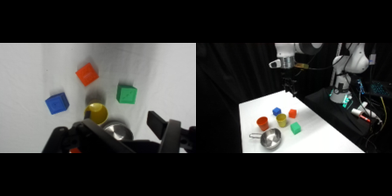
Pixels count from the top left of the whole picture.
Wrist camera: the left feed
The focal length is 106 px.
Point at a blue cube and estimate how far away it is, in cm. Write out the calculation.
Pixel: (57, 103)
Opposite edges: (48, 106), (68, 100)
Apparent size = √((68 − 48)² + (106 − 100)²) = 21 px
True size ≈ 7.1 cm
Distance from the camera = focal length × true size ÷ apparent size = 106 × 7.1 ÷ 21 = 35.8 cm
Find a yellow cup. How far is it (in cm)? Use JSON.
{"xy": [95, 113], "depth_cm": 42.0}
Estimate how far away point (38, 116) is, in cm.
42.6
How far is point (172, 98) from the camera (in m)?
0.435
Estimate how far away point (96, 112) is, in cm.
42.4
